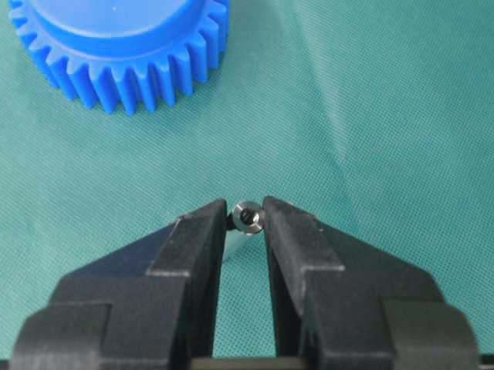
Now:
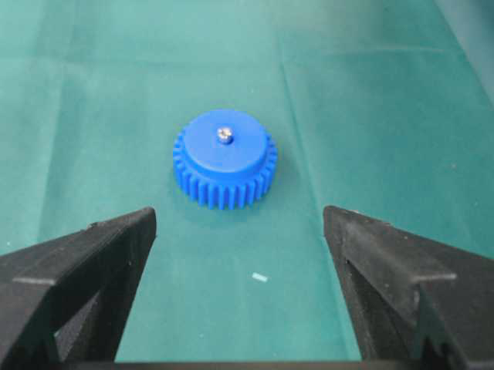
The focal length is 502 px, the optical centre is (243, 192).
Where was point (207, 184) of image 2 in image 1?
[85, 69]
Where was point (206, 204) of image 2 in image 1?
[98, 105]
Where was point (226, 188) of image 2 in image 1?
[129, 72]
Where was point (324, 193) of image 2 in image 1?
[331, 56]
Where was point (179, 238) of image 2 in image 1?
[50, 185]
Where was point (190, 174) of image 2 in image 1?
[47, 48]
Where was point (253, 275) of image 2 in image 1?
hidden
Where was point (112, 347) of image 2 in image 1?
on the gripper
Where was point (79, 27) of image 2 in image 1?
out of view
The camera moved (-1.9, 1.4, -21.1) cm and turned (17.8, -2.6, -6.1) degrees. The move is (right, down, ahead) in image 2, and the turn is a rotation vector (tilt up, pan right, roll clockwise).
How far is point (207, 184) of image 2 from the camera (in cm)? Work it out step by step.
In image 1: (85, 69)
Lens distortion: small
Corrected for the turn = (85, 69) rotated by (-17.8, 2.6, 6.1) degrees = (119, 214)
Parallax in x = 119 - 207 = -88 px
Pixels from centre = 119 - 243 = -124 px
Depth = (focal length * move right - pixels from centre * move ahead) / parallax = (502 * (-1.9) - (-124) * (-21.1)) / (-88) = (-953.8 - 2616.4) / (-88) = -3570.2 / (-88) = 40.6 cm
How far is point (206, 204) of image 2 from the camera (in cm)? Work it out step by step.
In image 1: (98, 105)
Lens distortion: small
Corrected for the turn = (98, 105) rotated by (-17.8, 2.6, 6.1) degrees = (125, 249)
Parallax in x = 125 - 206 = -81 px
Pixels from centre = 125 - 243 = -118 px
Depth = (focal length * move right - pixels from centre * move ahead) / parallax = (502 * (-1.9) - (-118) * (-21.1)) / (-81) = (-953.8 - 2489.8) / (-81) = -3443.6 / (-81) = 42.5 cm
